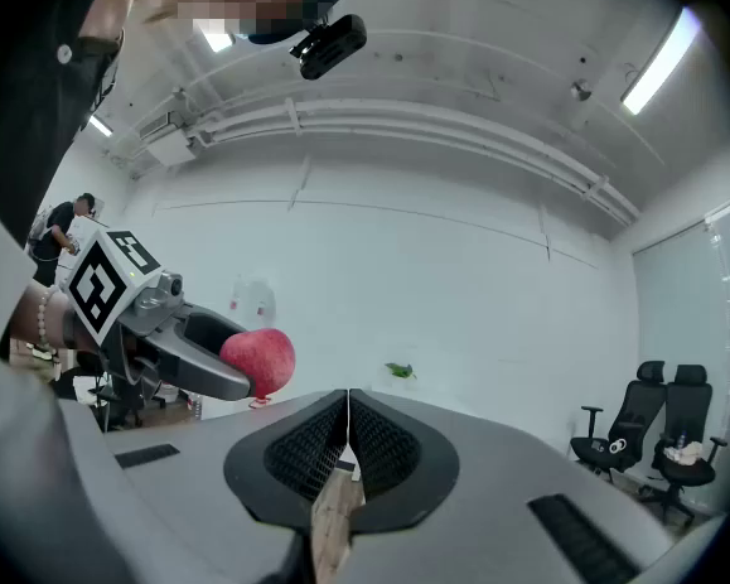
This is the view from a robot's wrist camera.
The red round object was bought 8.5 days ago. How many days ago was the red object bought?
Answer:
It was bought 8.5 days ago.
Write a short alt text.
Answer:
A hand-held gripper holds a red, apple-like object in a white room, seen from another gripper's camera.
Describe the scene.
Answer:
A wide-angle view shows a bright white room with pipes along the ceiling and two black office chairs on the right. On the left, a gripper with black-and-white markers holds a round red object, and a person in dark clothes stands in the background. A dark-jawed gripper is in the foreground.
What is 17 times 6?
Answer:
17 times 6 is 102.
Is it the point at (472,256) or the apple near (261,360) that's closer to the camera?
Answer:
apple near (261,360)
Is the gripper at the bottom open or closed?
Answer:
Closed, or nearly so.
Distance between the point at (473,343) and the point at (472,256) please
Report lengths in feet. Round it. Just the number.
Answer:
2
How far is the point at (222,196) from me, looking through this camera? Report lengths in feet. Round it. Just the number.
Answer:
6
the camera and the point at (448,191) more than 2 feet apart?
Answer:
Yes.
